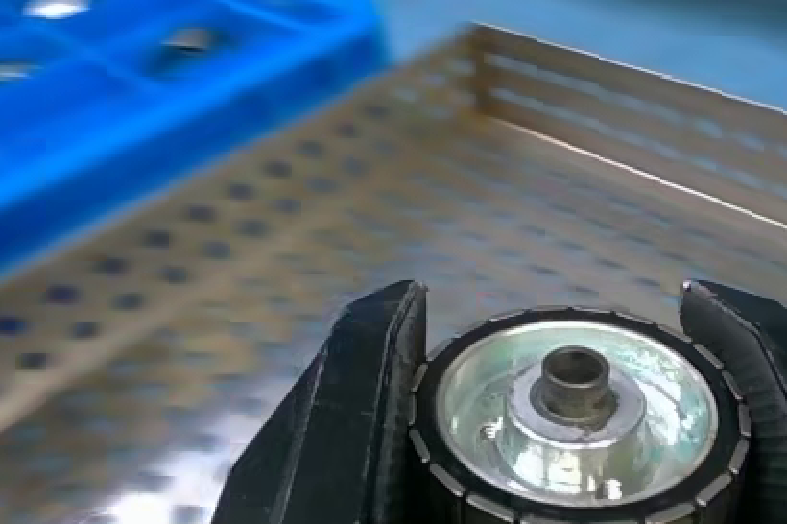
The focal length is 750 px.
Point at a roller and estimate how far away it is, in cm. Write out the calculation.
Position in the image: (567, 509)
Opposite edges: (429, 470), (731, 516)
Size in the image = sqrt((731 - 429)**2 + (516 - 470)**2) = 305 px
Real size ~ 2.8 cm
Distance from the camera = focal length * real size / size in the image = 750 * 2.8 / 305 = 6.9 cm
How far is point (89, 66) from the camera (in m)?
0.30
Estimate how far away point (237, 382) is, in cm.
20.6
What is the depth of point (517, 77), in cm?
29.1
